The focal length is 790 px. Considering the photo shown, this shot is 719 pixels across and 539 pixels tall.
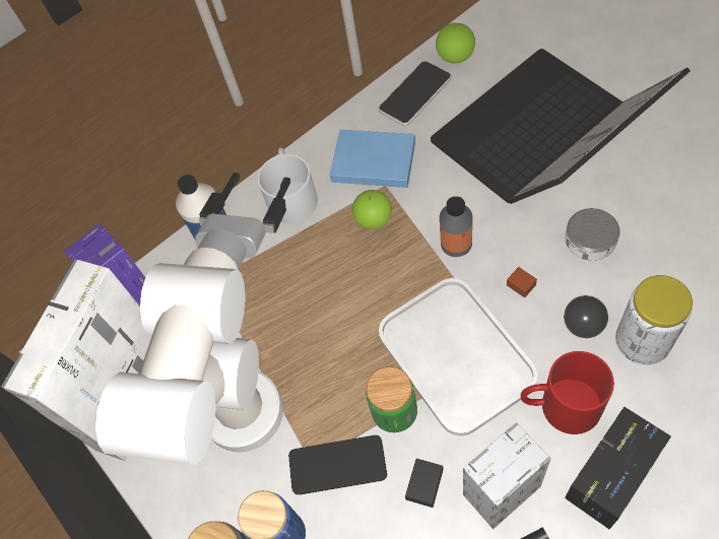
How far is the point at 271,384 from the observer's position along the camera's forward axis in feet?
4.03

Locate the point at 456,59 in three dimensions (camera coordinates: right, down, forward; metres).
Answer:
(0.185, -0.401, 1.509)

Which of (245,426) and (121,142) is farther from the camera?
(121,142)

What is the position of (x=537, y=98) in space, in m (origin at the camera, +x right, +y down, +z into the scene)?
(0.330, -0.316, 1.464)

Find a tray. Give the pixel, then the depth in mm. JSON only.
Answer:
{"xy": [457, 356], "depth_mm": 1246}

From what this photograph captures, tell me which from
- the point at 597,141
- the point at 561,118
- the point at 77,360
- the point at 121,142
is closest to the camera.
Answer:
the point at 77,360

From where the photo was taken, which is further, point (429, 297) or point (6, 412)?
point (429, 297)

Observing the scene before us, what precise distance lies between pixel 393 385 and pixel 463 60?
706 millimetres

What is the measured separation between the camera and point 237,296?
3.386 ft

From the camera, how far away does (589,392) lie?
119.5 centimetres

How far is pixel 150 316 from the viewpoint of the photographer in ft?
3.25

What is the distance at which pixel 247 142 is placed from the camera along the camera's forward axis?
2370mm

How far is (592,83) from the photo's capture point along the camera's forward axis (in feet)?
4.81

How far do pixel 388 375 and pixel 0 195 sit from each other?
172.2 centimetres

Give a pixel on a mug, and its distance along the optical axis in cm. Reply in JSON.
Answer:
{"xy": [575, 389], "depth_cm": 120.0}

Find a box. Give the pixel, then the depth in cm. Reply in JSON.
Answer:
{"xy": [79, 350], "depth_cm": 104.2}

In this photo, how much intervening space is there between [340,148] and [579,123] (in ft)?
1.43

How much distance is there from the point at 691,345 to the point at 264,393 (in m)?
0.66

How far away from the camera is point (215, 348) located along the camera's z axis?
3.452 feet

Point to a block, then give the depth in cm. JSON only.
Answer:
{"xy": [521, 282], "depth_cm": 127.5}

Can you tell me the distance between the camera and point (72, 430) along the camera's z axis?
44.45 inches
